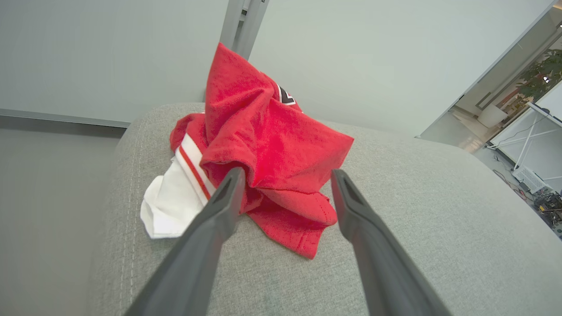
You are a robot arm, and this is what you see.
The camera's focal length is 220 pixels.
> How far into the scene is the spot at (428, 254), counting from the camera?
26.4 cm
> Quick one: the spot at (119, 107) nearer the lens than the spot at (269, 264)?
no
> Where along the depth axis is the spot at (165, 74), counting from the camera?
52.5 cm
> Depth check: is the spot at (489, 145) in front of the spot at (401, 147) from the camera's point of view?
no
> Quick one: depth of the spot at (518, 184)?
203.7 cm
> Kindly provide the distance between the spot at (428, 254) and the spot at (165, 74).
62.4 cm
> If I drew a straight line from the spot at (119, 107) to the spot at (518, 184), how long would it be?
314.6 cm
